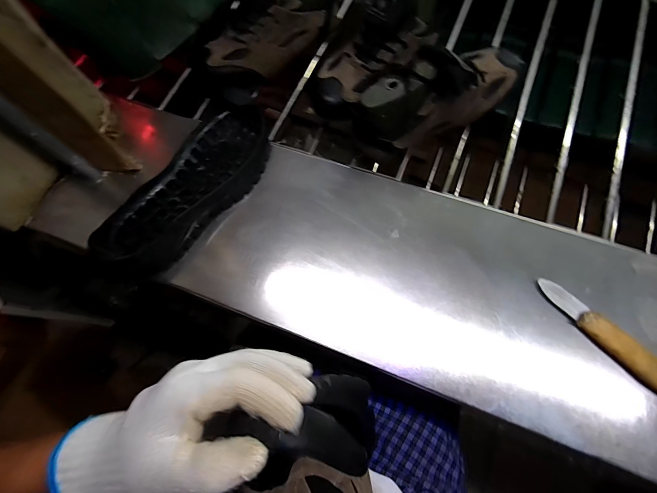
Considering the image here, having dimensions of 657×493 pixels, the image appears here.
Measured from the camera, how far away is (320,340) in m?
0.378

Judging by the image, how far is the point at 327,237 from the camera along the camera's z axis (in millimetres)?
419

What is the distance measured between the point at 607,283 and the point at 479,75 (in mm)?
302

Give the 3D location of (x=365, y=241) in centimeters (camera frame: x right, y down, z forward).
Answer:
(4.7, -0.7, 41.6)

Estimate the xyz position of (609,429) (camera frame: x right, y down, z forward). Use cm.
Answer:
(27.9, 18.2, 32.7)

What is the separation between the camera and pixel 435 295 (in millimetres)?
386

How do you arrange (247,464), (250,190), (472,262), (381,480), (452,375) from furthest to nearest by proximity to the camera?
(250,190) > (472,262) > (452,375) > (381,480) > (247,464)

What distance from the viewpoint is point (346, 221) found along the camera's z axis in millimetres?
427

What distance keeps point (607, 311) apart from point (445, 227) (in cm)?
19.3

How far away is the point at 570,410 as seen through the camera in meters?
0.333

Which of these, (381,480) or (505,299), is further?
(505,299)

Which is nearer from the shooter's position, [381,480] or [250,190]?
[381,480]

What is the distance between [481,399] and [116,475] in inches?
12.89

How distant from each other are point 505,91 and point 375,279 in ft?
1.054

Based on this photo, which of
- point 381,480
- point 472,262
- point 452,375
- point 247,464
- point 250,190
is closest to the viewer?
point 247,464

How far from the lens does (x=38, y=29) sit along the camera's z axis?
38.5 centimetres

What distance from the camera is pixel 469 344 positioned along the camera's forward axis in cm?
36.1

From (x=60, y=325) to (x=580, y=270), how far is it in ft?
3.603

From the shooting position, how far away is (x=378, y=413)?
48.4 cm

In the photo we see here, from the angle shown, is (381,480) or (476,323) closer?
(381,480)

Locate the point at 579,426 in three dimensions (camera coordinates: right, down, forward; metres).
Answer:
(0.250, 0.179, 0.328)

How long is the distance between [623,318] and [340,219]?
33.5 cm

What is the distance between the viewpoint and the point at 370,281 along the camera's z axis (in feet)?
1.313
